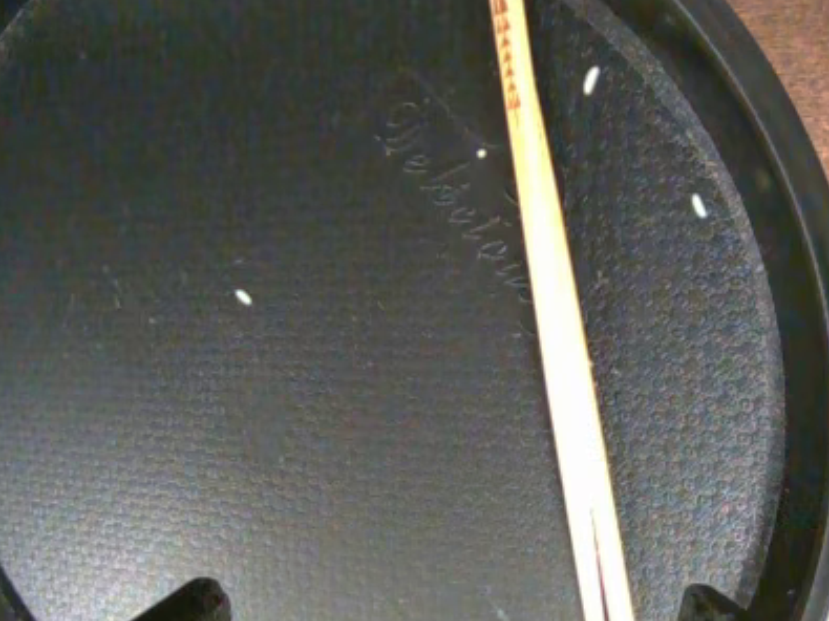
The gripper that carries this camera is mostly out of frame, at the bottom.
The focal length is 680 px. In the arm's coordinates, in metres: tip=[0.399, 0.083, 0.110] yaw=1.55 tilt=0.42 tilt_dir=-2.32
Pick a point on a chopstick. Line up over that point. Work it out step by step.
Chopstick: at (567, 368)
Spot straight below the gripper: (567, 435)
Error right in the picture: about -0.001 m
Error up in the picture: about 0.020 m
Picture right, in the arm's axes = (cos(yaw), sin(yaw)) = (cos(1.55), sin(1.55)) = (0.021, 1.000)
Picture up, in the arm's axes = (-sin(yaw), cos(yaw)) = (-1.000, 0.021)
Move = error right * picture right + error up * picture up = -0.001 * (0.021, 1.000) + 0.020 * (-1.000, 0.021) = (-0.020, -0.001) m
Target = tip + move = (0.399, 0.083) + (-0.020, -0.001) = (0.379, 0.082) m
Distance to move = sqrt((-0.020)^2 + (-0.001)^2) = 0.02002 m
Lined up before the move (within 0.02 m)? 0.02002 >= 0.02, so no
